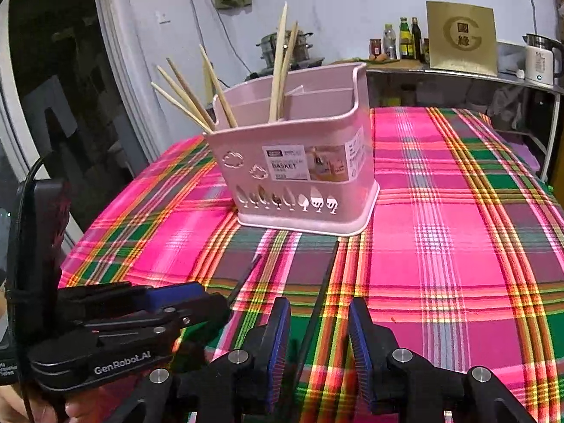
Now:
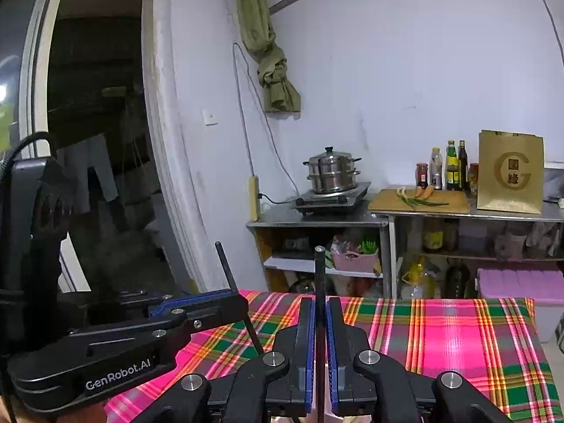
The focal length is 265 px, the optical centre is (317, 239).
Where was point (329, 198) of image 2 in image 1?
hidden
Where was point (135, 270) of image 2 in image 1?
[104, 199]
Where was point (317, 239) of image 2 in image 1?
hidden
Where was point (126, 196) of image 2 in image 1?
[86, 133]
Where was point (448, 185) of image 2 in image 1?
[403, 57]
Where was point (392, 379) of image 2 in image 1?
on the gripper
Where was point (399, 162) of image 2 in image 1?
[352, 42]
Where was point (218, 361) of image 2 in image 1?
[173, 177]
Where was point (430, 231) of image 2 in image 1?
[387, 97]
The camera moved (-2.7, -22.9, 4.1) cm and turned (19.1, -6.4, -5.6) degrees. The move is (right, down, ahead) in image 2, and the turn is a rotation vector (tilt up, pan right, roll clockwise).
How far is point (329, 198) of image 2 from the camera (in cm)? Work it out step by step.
Same point in image 1: hidden, so can't triangulate
Depth by eye ≈ 122.5 cm
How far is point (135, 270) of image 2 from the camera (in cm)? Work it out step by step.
Same point in image 1: (104, 199)
Lens distortion: too large to triangulate
Depth by eye ≈ 258.0 cm
